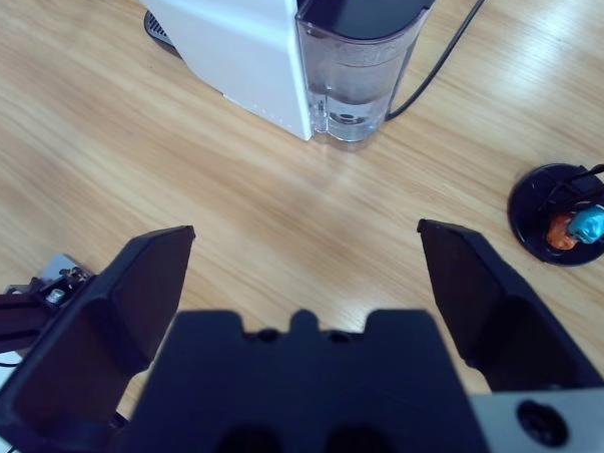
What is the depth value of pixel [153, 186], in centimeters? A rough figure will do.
37 centimeters
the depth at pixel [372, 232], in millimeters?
334 millimeters
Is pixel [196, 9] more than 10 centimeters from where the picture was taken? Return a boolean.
True
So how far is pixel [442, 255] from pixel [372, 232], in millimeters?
232 millimeters
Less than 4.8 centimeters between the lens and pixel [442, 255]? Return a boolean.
False
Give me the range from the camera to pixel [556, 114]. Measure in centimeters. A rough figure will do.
33 centimeters
